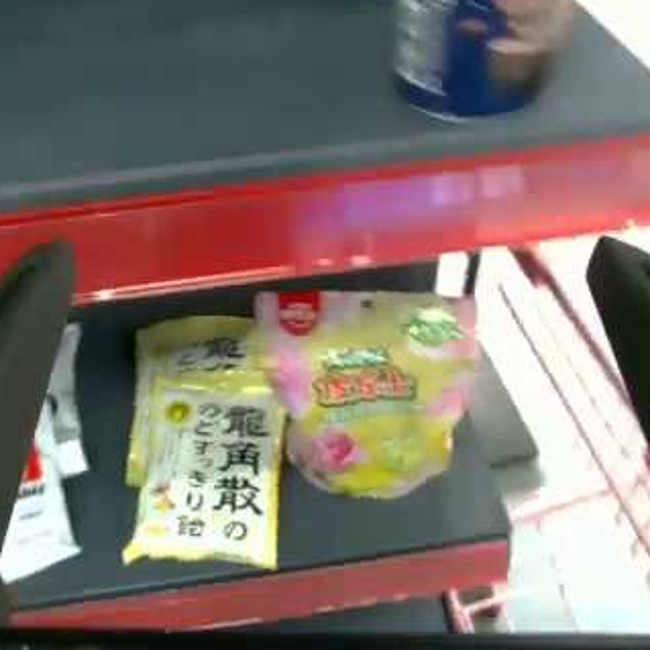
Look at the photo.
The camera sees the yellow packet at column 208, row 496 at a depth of 58.3 centimetres.
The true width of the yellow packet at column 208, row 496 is 11.5 centimetres.
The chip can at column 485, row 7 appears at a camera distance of 24.6 centimetres.
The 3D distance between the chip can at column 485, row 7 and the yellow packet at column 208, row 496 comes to 46.3 centimetres.
